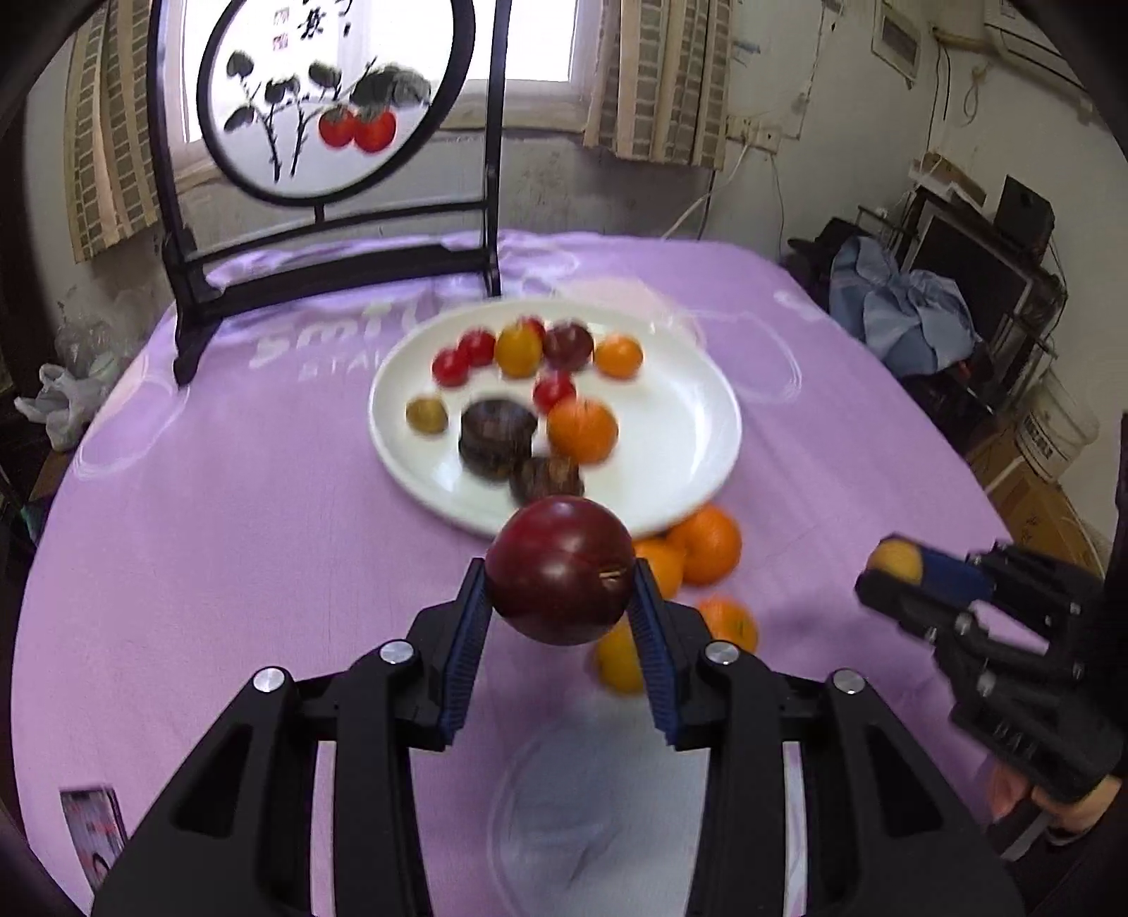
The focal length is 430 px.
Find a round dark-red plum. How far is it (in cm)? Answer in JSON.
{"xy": [561, 570], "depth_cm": 9.7}
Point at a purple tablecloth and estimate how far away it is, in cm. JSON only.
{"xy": [212, 530], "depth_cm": 21.7}
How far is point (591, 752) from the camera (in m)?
0.17
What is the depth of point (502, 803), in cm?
14.9
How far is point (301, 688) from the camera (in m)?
0.07
